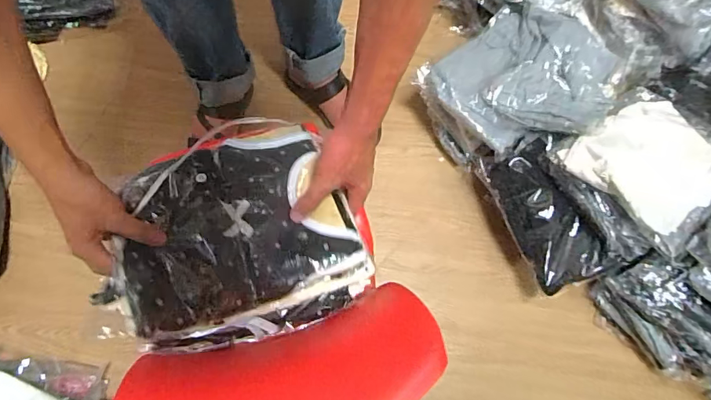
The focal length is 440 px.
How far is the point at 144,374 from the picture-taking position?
15.76 inches

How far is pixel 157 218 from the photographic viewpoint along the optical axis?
472 mm

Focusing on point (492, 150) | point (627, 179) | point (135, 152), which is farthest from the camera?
point (135, 152)

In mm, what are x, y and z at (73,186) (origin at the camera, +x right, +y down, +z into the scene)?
(-271, -13, 384)

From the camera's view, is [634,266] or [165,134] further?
[165,134]

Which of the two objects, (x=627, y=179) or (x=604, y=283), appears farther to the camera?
(x=604, y=283)

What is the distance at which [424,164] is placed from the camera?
962 millimetres

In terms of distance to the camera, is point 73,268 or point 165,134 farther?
point 165,134

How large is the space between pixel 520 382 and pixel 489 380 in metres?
0.059

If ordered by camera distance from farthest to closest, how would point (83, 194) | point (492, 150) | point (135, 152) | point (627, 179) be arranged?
point (135, 152)
point (492, 150)
point (627, 179)
point (83, 194)

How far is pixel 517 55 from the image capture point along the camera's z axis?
0.919 m

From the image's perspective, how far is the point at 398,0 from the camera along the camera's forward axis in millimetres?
354

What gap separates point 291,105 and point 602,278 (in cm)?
68.4

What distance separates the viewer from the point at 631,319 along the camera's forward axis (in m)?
0.855

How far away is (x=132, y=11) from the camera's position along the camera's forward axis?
3.148ft

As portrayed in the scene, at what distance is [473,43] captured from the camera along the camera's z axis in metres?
0.928

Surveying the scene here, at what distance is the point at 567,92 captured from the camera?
857 mm

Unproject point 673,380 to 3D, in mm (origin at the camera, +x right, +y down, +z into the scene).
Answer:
(545, 312, 864)

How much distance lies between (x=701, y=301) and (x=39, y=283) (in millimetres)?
1141

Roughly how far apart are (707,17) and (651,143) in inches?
8.51

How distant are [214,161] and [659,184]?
68.0cm

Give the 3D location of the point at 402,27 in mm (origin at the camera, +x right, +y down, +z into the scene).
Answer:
(37, -146, 371)

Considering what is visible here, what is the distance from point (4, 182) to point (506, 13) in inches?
42.08
